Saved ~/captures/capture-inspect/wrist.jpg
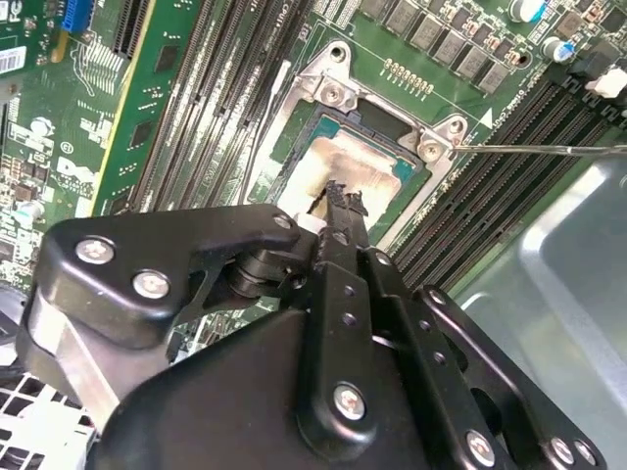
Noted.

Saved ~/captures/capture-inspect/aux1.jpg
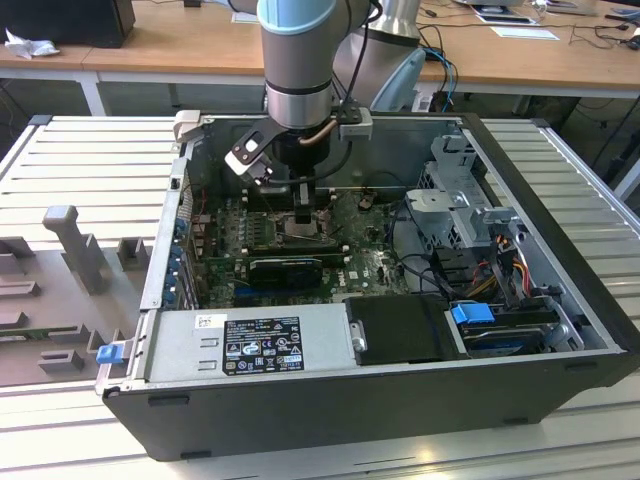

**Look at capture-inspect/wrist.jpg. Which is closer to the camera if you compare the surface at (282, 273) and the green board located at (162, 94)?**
The surface at (282, 273)

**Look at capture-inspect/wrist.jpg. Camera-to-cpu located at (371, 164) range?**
Approximately 15.9 centimeters

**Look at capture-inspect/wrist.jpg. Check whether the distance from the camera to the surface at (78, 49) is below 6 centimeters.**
Nope

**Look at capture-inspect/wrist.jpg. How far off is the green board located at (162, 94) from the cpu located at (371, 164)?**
Approximately 8.4 centimeters

